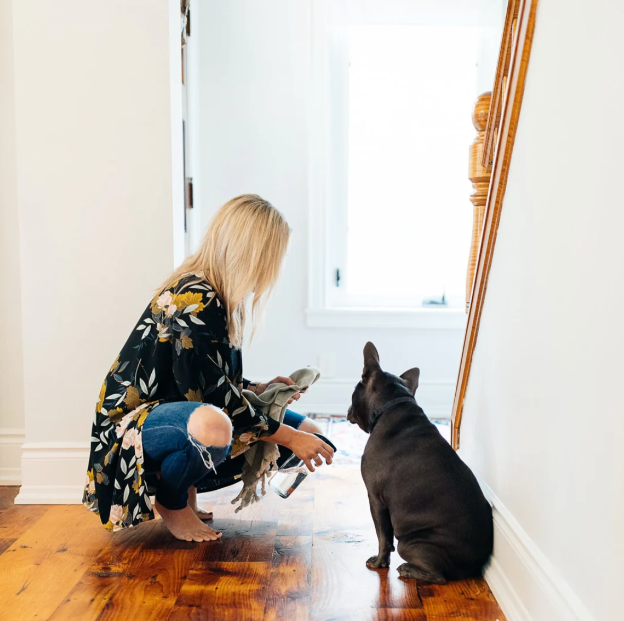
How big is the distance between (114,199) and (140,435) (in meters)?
0.92

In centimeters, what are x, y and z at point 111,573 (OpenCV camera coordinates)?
(-53, 70, 180)

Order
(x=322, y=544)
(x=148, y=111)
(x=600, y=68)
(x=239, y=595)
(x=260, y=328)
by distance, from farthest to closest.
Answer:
(x=260, y=328) > (x=148, y=111) > (x=322, y=544) > (x=239, y=595) > (x=600, y=68)

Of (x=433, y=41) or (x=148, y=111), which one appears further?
(x=433, y=41)

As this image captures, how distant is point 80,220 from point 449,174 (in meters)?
2.48

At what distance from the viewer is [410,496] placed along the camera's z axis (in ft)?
5.56

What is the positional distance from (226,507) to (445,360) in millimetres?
2068

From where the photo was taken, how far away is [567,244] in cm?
127

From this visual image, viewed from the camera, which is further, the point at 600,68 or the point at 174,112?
the point at 174,112

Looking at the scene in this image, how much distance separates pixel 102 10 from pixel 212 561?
1834mm

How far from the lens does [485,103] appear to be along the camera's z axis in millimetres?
2174

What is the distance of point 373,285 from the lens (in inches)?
166

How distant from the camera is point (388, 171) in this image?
4141 millimetres

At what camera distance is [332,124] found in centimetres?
407

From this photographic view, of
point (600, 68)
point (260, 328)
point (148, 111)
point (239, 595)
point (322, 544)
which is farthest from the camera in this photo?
point (260, 328)

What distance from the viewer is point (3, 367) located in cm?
264

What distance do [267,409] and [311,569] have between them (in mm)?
491

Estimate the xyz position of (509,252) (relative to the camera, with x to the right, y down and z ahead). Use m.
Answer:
(0.49, -0.14, 1.68)

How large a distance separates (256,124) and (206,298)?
233 cm

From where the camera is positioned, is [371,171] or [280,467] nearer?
[280,467]

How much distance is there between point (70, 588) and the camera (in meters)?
1.71

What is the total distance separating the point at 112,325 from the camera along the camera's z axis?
7.88 ft

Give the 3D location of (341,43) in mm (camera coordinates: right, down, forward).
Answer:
(174, -1580, 4008)
